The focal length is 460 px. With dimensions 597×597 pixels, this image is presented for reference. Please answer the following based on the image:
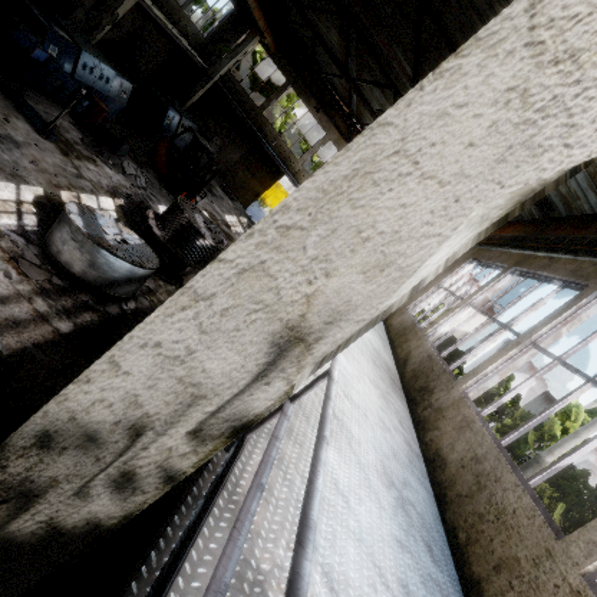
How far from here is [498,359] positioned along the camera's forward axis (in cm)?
679

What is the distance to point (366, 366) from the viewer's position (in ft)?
23.1

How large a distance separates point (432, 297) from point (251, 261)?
43.2ft

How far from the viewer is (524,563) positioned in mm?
3267

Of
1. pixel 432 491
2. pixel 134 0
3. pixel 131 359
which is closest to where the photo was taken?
pixel 131 359

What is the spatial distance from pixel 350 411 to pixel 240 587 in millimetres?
2999

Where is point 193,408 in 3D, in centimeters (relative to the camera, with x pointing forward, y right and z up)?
(151, -34, -36)

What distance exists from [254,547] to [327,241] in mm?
1316

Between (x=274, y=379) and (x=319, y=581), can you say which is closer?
(x=274, y=379)

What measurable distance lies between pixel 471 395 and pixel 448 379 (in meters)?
0.65

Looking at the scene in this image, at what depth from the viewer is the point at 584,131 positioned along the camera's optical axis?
1.25 m

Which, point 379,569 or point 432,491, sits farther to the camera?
point 432,491

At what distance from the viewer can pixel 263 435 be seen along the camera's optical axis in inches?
103

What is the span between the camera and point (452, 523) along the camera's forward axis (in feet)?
14.1

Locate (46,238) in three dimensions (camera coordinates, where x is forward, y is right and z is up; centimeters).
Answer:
(1027, -502, 112)

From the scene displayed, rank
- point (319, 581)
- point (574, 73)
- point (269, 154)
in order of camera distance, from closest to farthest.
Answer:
1. point (574, 73)
2. point (319, 581)
3. point (269, 154)

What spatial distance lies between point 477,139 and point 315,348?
754 millimetres

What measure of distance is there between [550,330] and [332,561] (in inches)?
226

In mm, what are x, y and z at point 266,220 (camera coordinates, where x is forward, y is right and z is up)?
(1397, -85, 219)

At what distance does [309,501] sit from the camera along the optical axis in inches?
39.4

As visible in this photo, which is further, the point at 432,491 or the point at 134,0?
the point at 134,0

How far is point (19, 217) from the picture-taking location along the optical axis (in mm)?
10401

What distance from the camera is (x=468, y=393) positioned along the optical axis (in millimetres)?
6826
